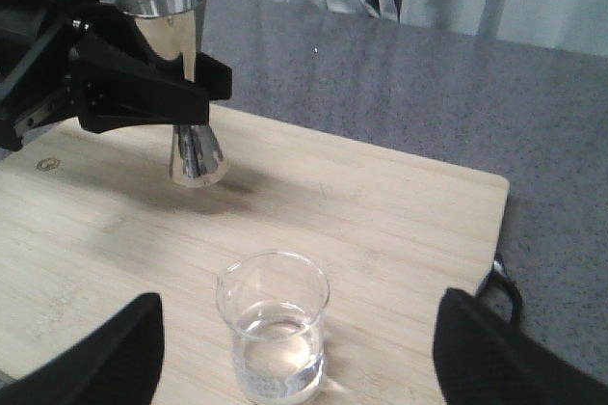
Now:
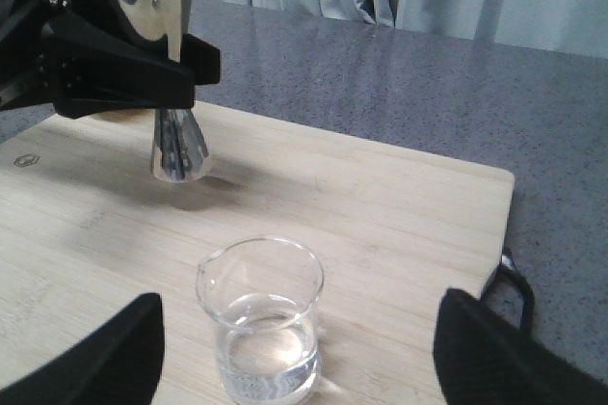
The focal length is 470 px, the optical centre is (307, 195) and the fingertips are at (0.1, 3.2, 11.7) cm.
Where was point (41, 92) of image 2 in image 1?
[68, 108]
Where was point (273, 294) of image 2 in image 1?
[283, 302]
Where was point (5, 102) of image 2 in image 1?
[36, 123]
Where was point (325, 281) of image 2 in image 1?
[330, 291]
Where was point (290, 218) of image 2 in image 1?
[297, 224]
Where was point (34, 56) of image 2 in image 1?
[61, 76]
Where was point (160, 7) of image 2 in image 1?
[175, 28]
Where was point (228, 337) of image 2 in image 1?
[243, 342]
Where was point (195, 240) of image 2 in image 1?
[210, 245]
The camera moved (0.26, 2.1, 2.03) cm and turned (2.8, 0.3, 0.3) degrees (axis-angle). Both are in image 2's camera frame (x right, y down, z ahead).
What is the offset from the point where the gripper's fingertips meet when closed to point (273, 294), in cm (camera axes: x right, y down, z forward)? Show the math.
Match in image 1: (283, 302)
Lens distortion: small
Without the rotation = (283, 302) rotated by (-2.8, -0.3, -0.3) degrees = (281, 327)
Disparity in y = 327 - 294 = 33 px
Pixels from centre = 327 - 195 = 132 px
Depth = (focal length * move down - pixels from centre * move ahead) / disparity = (470 * 2.1 - 132 * 2.03) / 33 = (987 - 267.96) / 33 = 719.04 / 33 = 21.8 cm
Right of the camera = (x - centre x) * depth / focal length = (273 - 307) * 21.8 / 470 = -1.6 cm
Down from the camera = (y - centre y) * depth / focal length = (294 - 195) * 21.8 / 470 = 4.6 cm
From the fingertips = (right, down, depth) - fingertips = (-1.6, 4.6, 21.8) - (0.1, 3.2, 11.7) = (-1.7, 1.4, 10.1) cm
Between the fingers? no
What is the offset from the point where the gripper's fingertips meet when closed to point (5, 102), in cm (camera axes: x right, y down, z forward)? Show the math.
Match in image 1: (36, 123)
Lens distortion: small
Without the rotation = (36, 123) rotated by (-2.8, -0.3, -0.3) degrees = (34, 148)
Disparity in y = 148 - 102 = 46 px
Pixels from centre = 148 - 195 = -47 px
Depth = (focal length * move down - pixels from centre * move ahead) / disparity = (470 * 2.1 - (-47) * 2.03) / 46 = (987 - (-95.41)) / 46 = 1082.41 / 46 = 23.5 cm
Right of the camera ≈ -14.9 cm
Down from the camera ≈ -4.6 cm
From the fingertips = (right, down, depth) - fingertips = (-14.9, -4.6, 23.5) - (0.1, 3.2, 11.7) = (-15.0, -7.8, 11.8) cm
Between the fingers? no
